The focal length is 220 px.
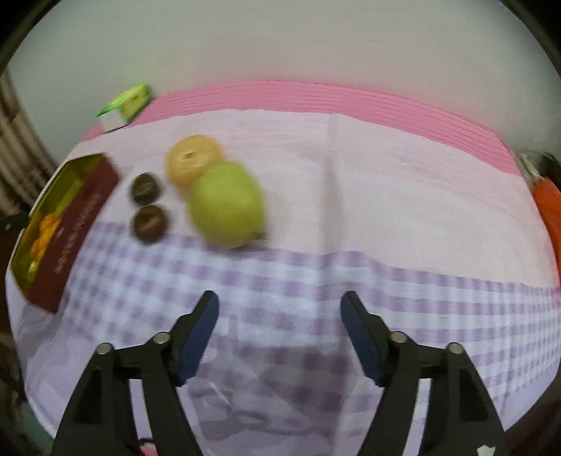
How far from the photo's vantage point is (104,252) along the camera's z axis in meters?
0.19

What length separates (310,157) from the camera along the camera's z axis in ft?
0.81

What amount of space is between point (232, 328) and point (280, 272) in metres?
0.06

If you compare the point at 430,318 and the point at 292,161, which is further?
the point at 292,161

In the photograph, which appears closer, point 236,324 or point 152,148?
point 236,324

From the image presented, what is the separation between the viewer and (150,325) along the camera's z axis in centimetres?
15.6

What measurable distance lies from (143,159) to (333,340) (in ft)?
1.14

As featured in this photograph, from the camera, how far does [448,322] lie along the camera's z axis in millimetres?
143

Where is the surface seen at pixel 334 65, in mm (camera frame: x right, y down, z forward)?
(112, -352, 324)

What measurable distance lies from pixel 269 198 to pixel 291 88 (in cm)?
29.9

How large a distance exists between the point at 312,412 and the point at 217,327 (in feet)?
0.33

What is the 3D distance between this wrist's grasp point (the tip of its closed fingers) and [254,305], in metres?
0.04

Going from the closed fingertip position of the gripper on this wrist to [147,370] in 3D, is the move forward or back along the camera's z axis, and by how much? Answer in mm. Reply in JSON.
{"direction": "back", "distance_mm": 76}

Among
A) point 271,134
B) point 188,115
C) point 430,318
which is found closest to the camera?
point 430,318

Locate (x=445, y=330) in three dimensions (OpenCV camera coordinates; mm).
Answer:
(151, 84, 140)

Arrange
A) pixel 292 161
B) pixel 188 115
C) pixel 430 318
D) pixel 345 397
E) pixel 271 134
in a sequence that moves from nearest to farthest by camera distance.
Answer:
pixel 345 397, pixel 430 318, pixel 292 161, pixel 271 134, pixel 188 115

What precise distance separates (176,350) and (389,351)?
0.263 ft

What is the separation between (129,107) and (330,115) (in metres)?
0.46

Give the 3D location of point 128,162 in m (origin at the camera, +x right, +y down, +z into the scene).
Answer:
(-0.250, -0.127, 0.278)

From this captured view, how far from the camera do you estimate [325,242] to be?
0.18 m

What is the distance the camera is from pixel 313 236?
0.633 ft

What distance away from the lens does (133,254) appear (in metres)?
0.19

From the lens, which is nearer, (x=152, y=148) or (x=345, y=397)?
(x=345, y=397)

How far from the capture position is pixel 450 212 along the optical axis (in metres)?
0.20

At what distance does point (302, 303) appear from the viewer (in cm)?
16.4

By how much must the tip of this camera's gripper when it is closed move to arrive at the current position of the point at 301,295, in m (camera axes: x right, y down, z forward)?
(0.016, 0.008, 0.039)

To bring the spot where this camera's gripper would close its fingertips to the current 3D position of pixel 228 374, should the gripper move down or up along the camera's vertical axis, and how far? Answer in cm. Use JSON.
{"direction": "down", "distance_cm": 6.7}
